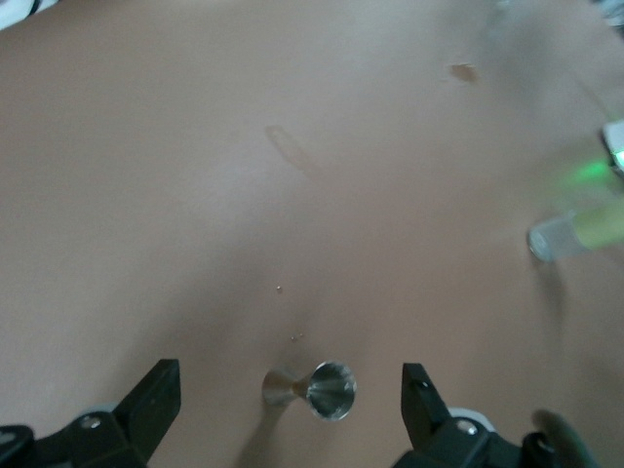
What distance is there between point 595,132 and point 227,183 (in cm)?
107.0

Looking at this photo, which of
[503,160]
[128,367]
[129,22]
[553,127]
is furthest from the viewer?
[553,127]

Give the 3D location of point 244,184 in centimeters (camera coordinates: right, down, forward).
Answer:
(-9.0, -6.8, 48.0)

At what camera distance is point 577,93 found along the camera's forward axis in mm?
1061

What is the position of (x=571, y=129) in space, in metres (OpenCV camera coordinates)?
(0.667, -0.283, 0.972)

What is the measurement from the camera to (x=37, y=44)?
0.41 m

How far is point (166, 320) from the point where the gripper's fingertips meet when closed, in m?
0.27

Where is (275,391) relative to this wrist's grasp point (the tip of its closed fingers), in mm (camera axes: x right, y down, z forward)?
(-33, 105, 248)

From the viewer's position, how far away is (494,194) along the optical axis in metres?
0.72

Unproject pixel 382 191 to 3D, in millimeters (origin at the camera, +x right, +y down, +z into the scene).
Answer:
(105, -73, 589)

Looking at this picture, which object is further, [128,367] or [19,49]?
[19,49]

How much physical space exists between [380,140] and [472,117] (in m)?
0.28

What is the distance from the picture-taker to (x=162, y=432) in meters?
0.14

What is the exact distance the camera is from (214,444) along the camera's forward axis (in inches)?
14.73

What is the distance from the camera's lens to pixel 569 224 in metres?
0.67

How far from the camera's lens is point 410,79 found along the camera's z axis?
28.10 inches

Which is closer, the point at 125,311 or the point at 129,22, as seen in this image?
the point at 125,311

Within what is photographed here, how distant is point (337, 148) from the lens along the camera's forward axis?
0.57 meters

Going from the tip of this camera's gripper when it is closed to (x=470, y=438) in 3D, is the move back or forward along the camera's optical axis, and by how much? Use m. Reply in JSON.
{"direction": "back", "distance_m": 0.064}

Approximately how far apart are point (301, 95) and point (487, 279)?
43.1 cm

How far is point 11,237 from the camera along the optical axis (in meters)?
0.35

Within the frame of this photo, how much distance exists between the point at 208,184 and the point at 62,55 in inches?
8.42

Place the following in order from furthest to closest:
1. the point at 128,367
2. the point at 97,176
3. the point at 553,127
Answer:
the point at 553,127 > the point at 97,176 > the point at 128,367

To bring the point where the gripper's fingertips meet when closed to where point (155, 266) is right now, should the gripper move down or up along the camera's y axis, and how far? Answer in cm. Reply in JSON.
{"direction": "up", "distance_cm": 3.2}

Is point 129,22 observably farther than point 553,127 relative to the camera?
No

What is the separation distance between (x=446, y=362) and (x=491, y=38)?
31.88 inches

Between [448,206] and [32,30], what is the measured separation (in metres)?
0.62
